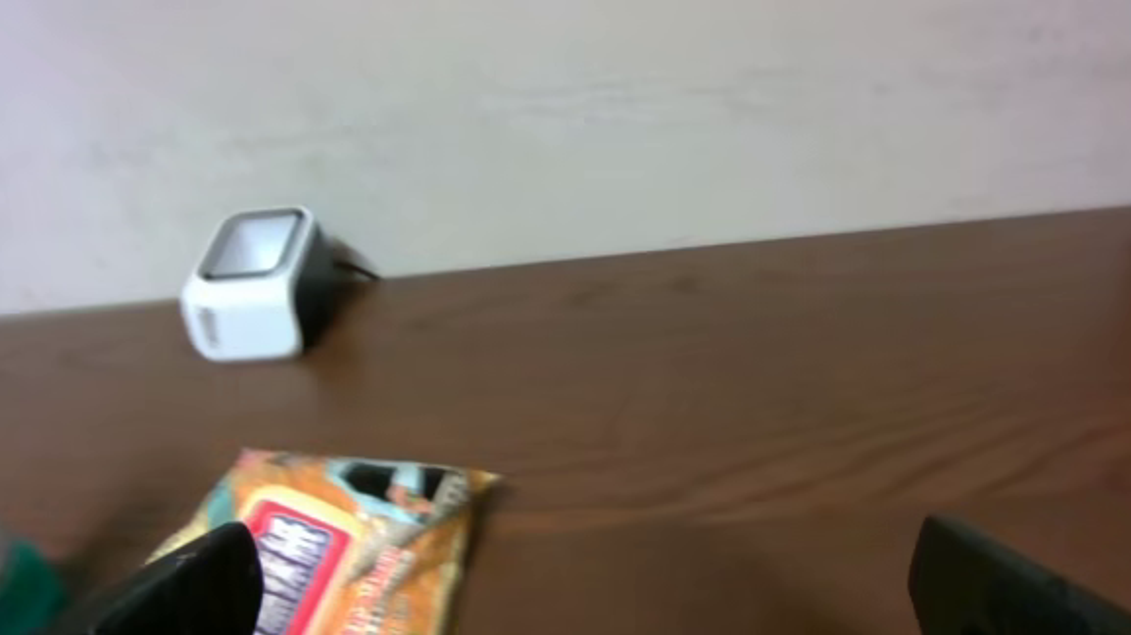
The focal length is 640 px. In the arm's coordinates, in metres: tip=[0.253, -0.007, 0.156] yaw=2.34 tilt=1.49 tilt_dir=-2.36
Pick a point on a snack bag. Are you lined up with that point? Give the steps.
Snack bag: at (332, 577)
Spot straight below the gripper: below the picture
Gap right in the picture ~ -0.119 m
Gap up in the picture ~ 0.115 m
Picture right, in the arm's axes = (cos(yaw), sin(yaw)) = (cos(2.34), sin(2.34)) = (-0.696, 0.718)
Picture up, in the arm's axes = (-sin(yaw), cos(yaw)) = (-0.718, -0.696)
Move = gap right * picture right + gap up * picture up = -0.119 * (-0.696, 0.718) + 0.115 * (-0.718, -0.696) = (0.000, -0.165) m
New position = tip + move = (0.253, -0.007) + (0.000, -0.165) = (0.253, -0.172) m
Distance to move = sqrt(0.000**2 + (-0.165)**2) = 0.165 m
Lined up (within 0.02 m)? 0.165 >= 0.02, so no
